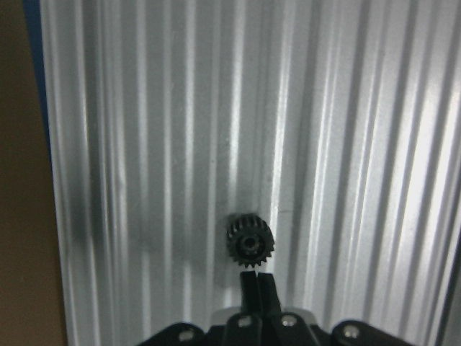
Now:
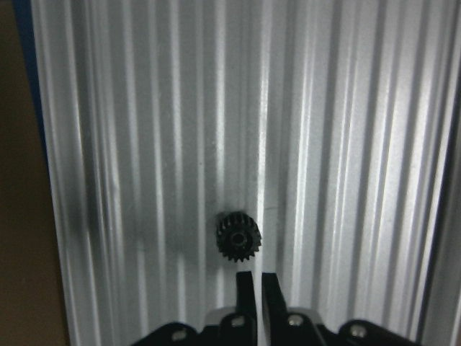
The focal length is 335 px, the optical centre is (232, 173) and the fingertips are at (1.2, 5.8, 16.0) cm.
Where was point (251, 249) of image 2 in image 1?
[263, 254]
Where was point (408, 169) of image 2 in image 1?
[433, 175]
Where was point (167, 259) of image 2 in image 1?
[173, 261]
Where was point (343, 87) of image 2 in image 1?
[369, 84]
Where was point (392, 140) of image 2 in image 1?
[418, 142]
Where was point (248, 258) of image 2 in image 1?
[259, 264]
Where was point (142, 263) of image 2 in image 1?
[146, 264]
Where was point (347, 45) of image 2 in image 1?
[375, 39]
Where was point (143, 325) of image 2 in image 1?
[145, 330]
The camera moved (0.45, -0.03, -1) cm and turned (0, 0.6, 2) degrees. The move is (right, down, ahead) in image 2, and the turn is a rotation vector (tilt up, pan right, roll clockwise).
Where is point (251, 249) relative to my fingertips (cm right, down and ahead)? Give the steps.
Same point in image 1: (263, 254)
Lens distortion: small
With the camera's turn undone = (263, 254) rotated by (0, -0.6, -2) degrees = (262, 253)
Parallax in x = 262 - 251 = 11 px
Pixels from centre = 262 - 232 = 30 px
Depth = (focal length × move right - pixels from centre × move ahead) / parallax = (335 × 0.45 - 30 × (-1)) / 11 = (150.75 - (-30)) / 11 = 180.75 / 11 = 16.4 cm
Right of the camera = (x - centre x) × depth / focal length = (251 - 232) × 16.4 / 335 = 0.9 cm
Down from the camera = (y - centre y) × depth / focal length = (249 - 173) × 16.4 / 335 = 3.7 cm
Offset = (right, down, depth) - fingertips = (0.9, 3.7, 16.4) - (1.2, 5.8, 16.0) = (-0.3, -2.1, 0.4) cm
Is that point where the fingertips would close? no
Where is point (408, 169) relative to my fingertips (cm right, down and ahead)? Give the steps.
Same point in image 1: (433, 175)
Lens distortion: small
With the camera's turn undone = (433, 175) rotated by (0, -0.6, -2) degrees = (428, 168)
Parallax in x = 428 - 408 = 20 px
Pixels from centre = 428 - 232 = 196 px
Depth = (focal length × move right - pixels from centre × move ahead) / parallax = (335 × 0.45 - 196 × (-1)) / 20 = (150.75 - (-196)) / 20 = 346.75 / 20 = 17.3 cm
Right of the camera = (x - centre x) × depth / focal length = (408 - 232) × 17.3 / 335 = 9.1 cm
Down from the camera = (y - centre y) × depth / focal length = (169 - 173) × 17.3 / 335 = -0.2 cm
Offset = (right, down, depth) - fingertips = (9.1, -0.2, 17.3) - (1.2, 5.8, 16.0) = (7.9, -6.0, 1.3) cm
Is that point where the fingertips would close? no
